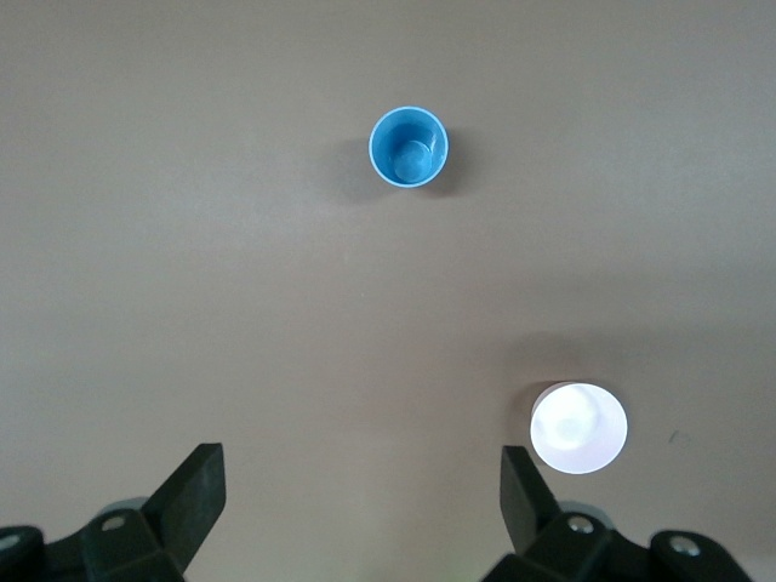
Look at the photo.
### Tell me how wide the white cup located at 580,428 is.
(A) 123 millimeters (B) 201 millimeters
(A) 123 millimeters

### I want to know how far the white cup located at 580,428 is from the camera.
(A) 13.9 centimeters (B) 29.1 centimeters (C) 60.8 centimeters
(C) 60.8 centimeters

